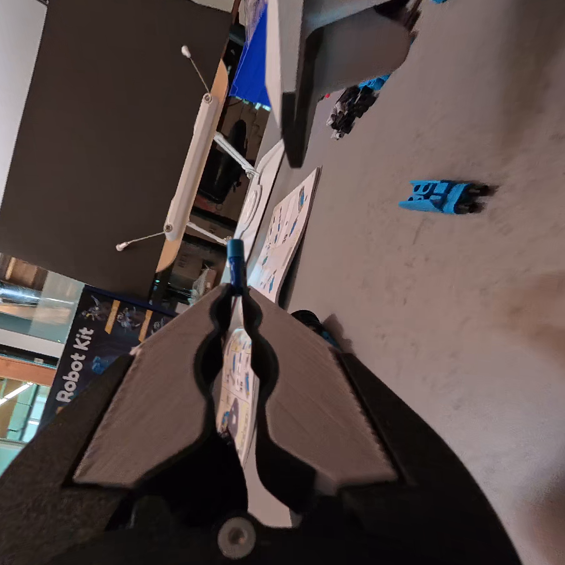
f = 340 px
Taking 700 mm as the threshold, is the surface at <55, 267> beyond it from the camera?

No.

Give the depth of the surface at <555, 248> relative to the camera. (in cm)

It's 14.4 cm away.

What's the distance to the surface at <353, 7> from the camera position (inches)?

It's about 5.9 in away.

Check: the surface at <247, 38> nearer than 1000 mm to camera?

Yes.

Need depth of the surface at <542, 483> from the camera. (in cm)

Roughly 11.5 cm from the viewpoint.

